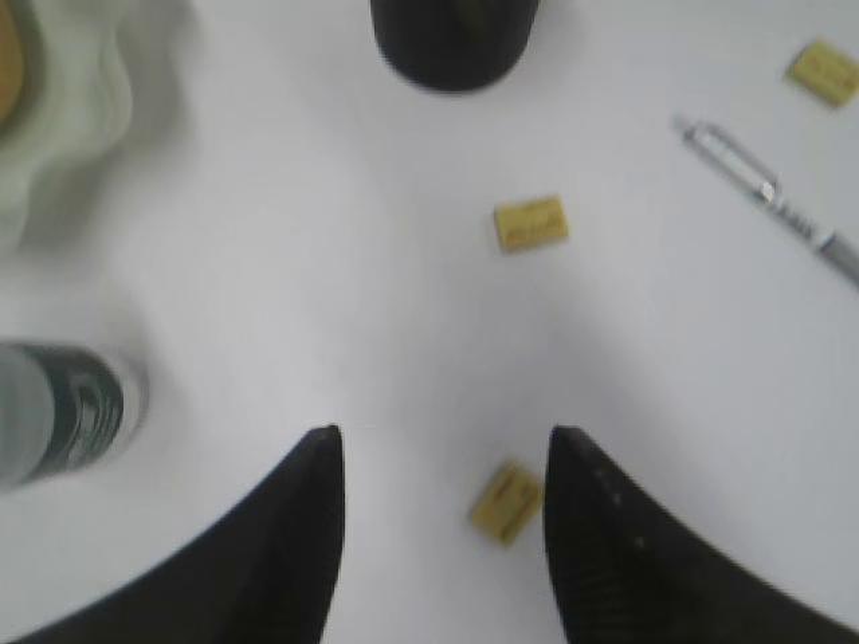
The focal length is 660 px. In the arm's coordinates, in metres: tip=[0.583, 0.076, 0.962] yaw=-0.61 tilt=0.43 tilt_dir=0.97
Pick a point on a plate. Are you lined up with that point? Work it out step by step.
Plate: at (69, 122)
Where the gripper would land: (437, 400)
Error right in the image ~ -0.171 m
Error up in the image ~ 0.126 m
Image right, in the arm's axes = (cos(yaw), sin(yaw)) = (cos(-0.61), sin(-0.61)) = (0.820, -0.573)
Image up, in the arm's axes = (-sin(yaw), cos(yaw)) = (0.573, 0.820)
Move = error right * image right + error up * image up = -0.171 * (0.820, -0.573) + 0.126 * (0.573, 0.820) = (-0.068, 0.201) m
Goal = tip + move = (0.583, 0.076) + (-0.068, 0.201) = (0.515, 0.277) m
Distance to move = sqrt((-0.068)**2 + 0.201**2) = 0.212 m
Lined up (within 0.02 m)? 0.212 >= 0.02, so no
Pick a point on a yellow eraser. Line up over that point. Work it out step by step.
Yellow eraser: at (505, 502)
Where the gripper would land: (437, 400)
Error right in the image ~ 0.030 m
Error up in the image ~ -0.043 m
Image right, in the arm's axes = (cos(yaw), sin(yaw)) = (cos(-0.61), sin(-0.61)) = (0.820, -0.573)
Image up, in the arm's axes = (-sin(yaw), cos(yaw)) = (0.573, 0.820)
Move = error right * image right + error up * image up = 0.030 * (0.820, -0.573) + (-0.043) * (0.573, 0.820) = (0.000, -0.052) m
Goal = tip + move = (0.583, 0.076) + (0.000, -0.052) = (0.583, 0.024) m
Distance to move = sqrt(0.000**2 + (-0.052)**2) = 0.052 m
Already lined up (within 0.02 m)? 0.052 >= 0.02, so no
